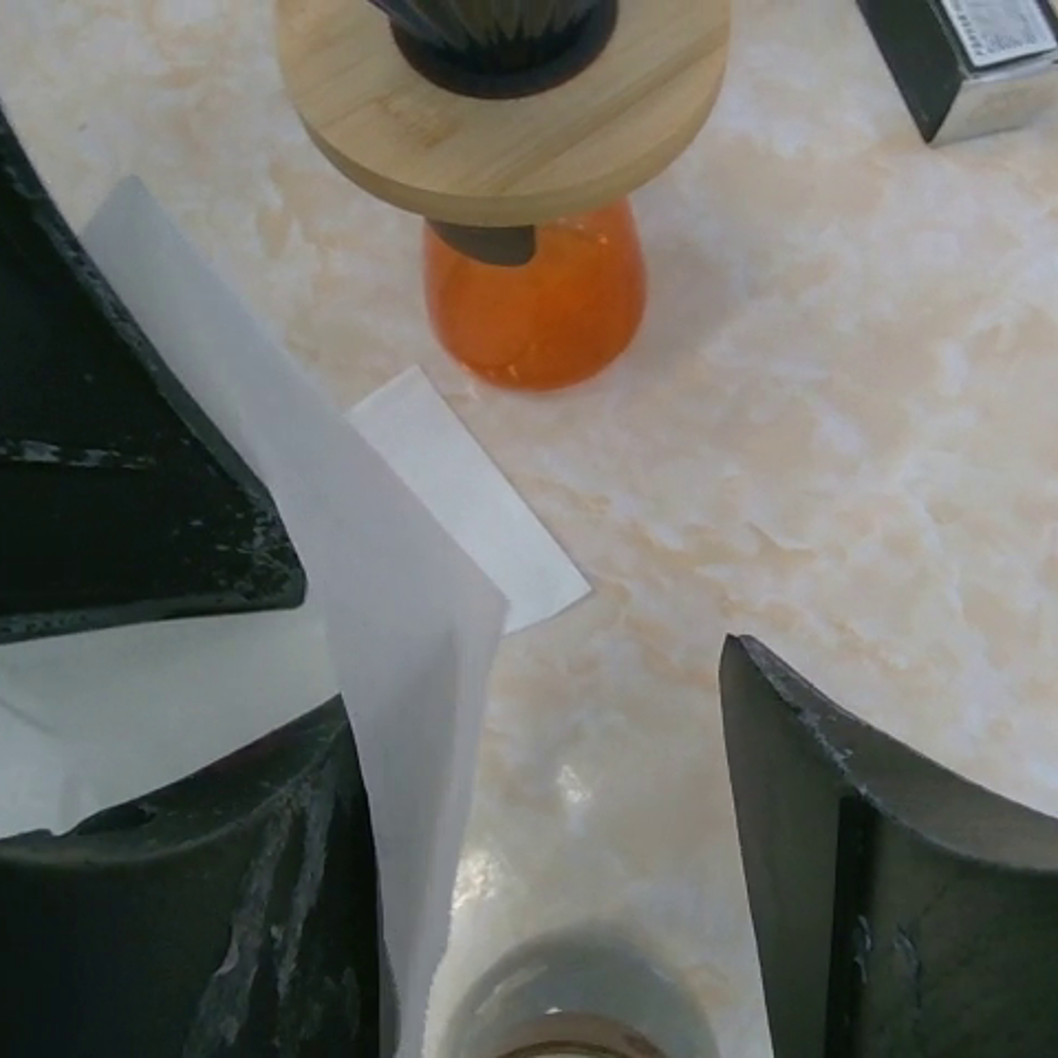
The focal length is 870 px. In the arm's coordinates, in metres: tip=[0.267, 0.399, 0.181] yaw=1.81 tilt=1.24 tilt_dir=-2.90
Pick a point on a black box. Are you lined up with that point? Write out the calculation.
Black box: pixel (975, 65)
Where the gripper would land if lowered straight down: (590, 761)
Gap right in the image: about 0.155 m
Gap up in the image: about 0.270 m
Image right, in the arm's axes = (cos(yaw), sin(yaw)) = (cos(1.81), sin(1.81)) = (-0.237, 0.972)
Image up, in the arm's axes = (-sin(yaw), cos(yaw)) = (-0.972, -0.237)
Move = gap right * image right + gap up * image up = 0.155 * (-0.237, 0.972) + 0.270 * (-0.972, -0.237) = (-0.299, 0.087) m
Target = tip + move = (0.267, 0.399) + (-0.299, 0.087) = (-0.032, 0.486) m
Length of the move = sqrt((-0.299)^2 + 0.087^2) = 0.311 m
Lined up (within 0.02 m)? 0.311 >= 0.02, so no
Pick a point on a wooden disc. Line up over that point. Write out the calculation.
Wooden disc: pixel (497, 164)
Where the gripper would land if lowered straight down: (590, 761)
Gap right in the image: about -0.022 m
Gap up in the image: about 0.125 m
Image right, in the arm's axes = (cos(yaw), sin(yaw)) = (cos(1.81), sin(1.81)) = (-0.237, 0.972)
Image up, in the arm's axes = (-sin(yaw), cos(yaw)) = (-0.972, -0.237)
Move = gap right * image right + gap up * image up = -0.022 * (-0.237, 0.972) + 0.125 * (-0.972, -0.237) = (-0.116, -0.051) m
Target = tip + move = (0.267, 0.399) + (-0.116, -0.051) = (0.151, 0.348) m
Length of the move = sqrt((-0.116)^2 + (-0.051)^2) = 0.127 m
Lined up already (within 0.02 m)? 0.127 >= 0.02, so no
